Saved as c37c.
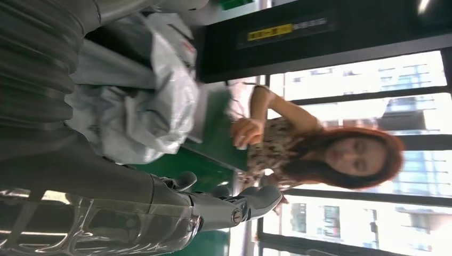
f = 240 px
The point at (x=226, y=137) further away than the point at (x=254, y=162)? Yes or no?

No.

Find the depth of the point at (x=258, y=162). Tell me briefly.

About 0.943 meters.

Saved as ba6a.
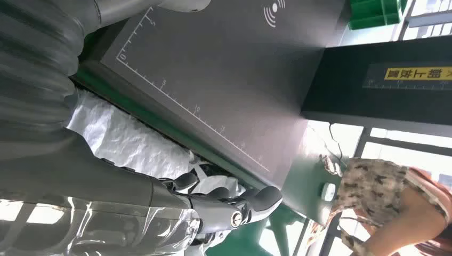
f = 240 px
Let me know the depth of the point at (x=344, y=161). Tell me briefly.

0.744 meters from the camera.

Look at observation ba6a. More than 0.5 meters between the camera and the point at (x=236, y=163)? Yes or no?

No.

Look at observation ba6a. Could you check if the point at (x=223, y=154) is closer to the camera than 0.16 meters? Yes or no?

No.

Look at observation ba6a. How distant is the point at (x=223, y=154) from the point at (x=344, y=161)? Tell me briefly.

0.555 meters or so.

